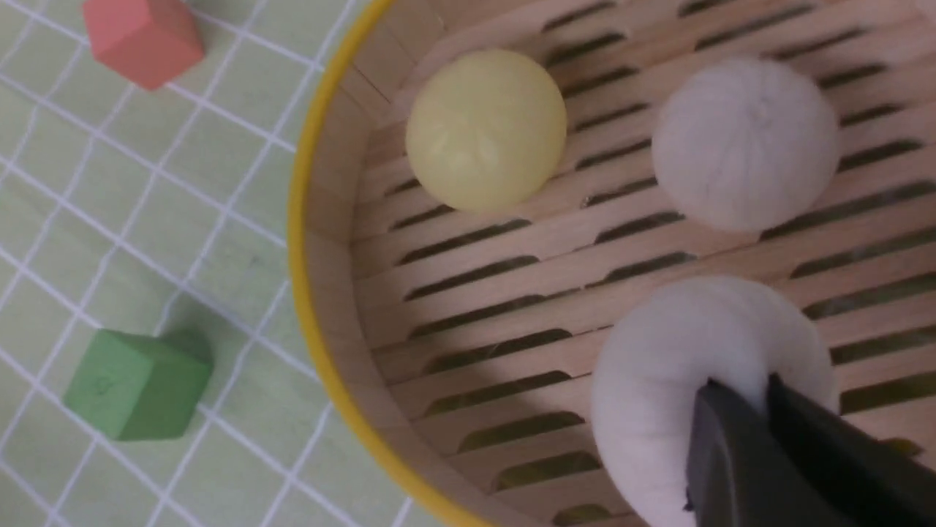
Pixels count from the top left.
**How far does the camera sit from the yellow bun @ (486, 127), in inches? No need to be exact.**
Close to 8 inches.

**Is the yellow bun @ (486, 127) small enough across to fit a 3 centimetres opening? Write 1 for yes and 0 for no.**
0

